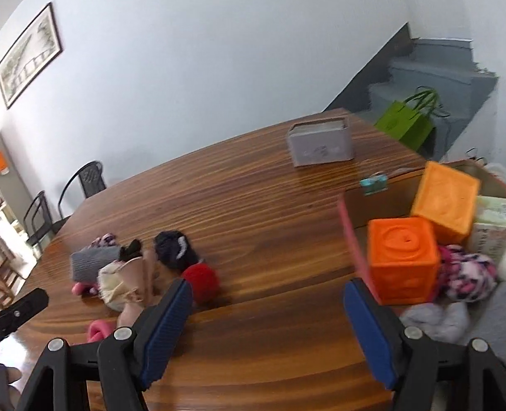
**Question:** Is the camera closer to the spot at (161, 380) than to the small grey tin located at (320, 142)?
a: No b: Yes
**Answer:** b

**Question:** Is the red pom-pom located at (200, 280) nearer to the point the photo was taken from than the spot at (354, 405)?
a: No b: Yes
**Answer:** a

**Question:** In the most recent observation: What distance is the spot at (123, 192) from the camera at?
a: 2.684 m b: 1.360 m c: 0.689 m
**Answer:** c

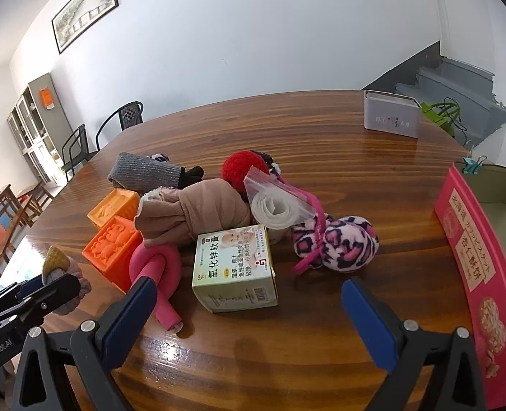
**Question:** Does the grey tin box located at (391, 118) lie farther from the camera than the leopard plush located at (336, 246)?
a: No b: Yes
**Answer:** b

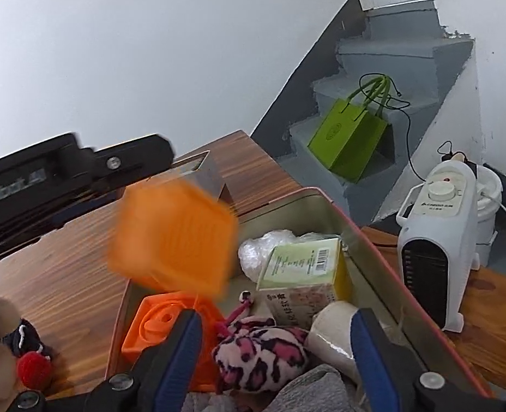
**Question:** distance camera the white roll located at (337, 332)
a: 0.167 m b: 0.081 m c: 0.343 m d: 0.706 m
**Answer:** a

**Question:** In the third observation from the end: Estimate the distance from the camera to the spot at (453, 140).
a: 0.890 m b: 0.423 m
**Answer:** a

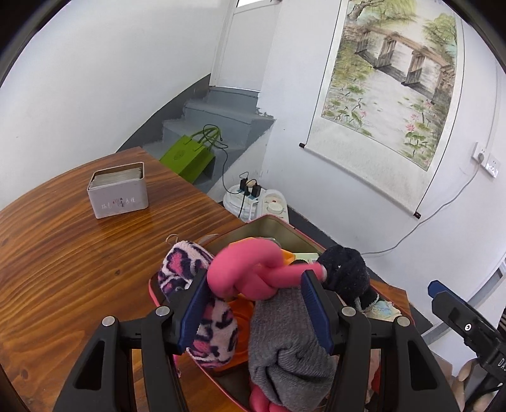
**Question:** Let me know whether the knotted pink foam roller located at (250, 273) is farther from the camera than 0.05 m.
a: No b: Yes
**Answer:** b

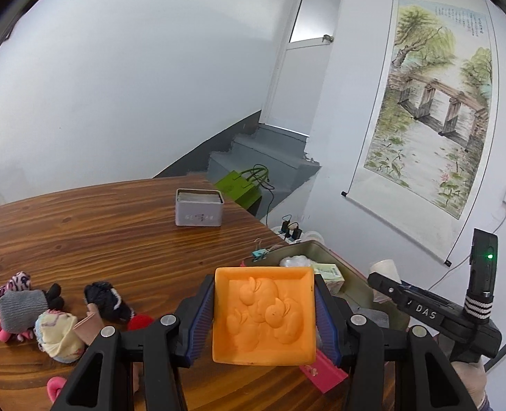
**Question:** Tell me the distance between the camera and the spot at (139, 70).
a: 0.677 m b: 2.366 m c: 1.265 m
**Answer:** c

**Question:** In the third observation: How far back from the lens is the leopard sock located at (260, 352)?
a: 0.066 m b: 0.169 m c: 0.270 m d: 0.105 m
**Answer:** b

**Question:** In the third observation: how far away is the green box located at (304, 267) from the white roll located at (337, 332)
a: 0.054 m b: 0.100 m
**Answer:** a

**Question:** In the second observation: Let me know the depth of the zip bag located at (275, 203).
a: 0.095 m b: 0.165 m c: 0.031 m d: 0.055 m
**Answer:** b

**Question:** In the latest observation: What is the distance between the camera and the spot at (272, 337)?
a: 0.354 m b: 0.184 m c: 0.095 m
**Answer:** c

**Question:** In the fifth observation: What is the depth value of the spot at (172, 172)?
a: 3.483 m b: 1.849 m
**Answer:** b

